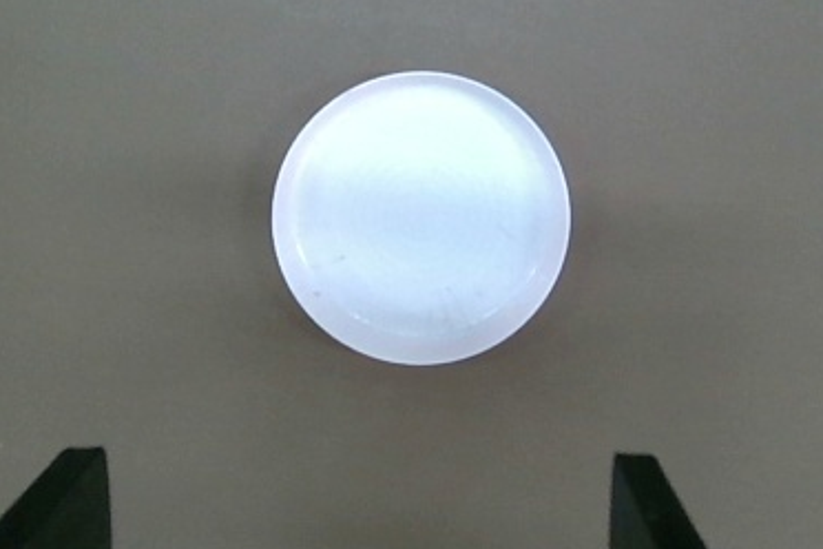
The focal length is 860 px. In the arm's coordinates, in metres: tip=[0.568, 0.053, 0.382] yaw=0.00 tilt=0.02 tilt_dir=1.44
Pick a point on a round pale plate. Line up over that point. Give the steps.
Round pale plate: pixel (423, 191)
Spot straight below the gripper: (402, 197)
Gap right in the image ≈ 0.014 m
Gap up in the image ≈ 0.004 m
Image right, in the arm's axes = (cos(yaw), sin(yaw)) = (cos(0.00), sin(0.00)) = (1.000, 0.000)
Image up, in the arm's axes = (-sin(yaw), cos(yaw)) = (0.000, 1.000)
Move = gap right * image right + gap up * image up = 0.014 * (1.000, 0.000) + 0.004 * (0.000, 1.000) = (0.014, 0.004) m
Target = tip + move = (0.568, 0.053) + (0.014, 0.004) = (0.582, 0.057) m
Distance to move = sqrt(0.014^2 + 0.004^2) = 0.015 m
Lined up already (within 0.02 m)? 0.015 < 0.02, so yes
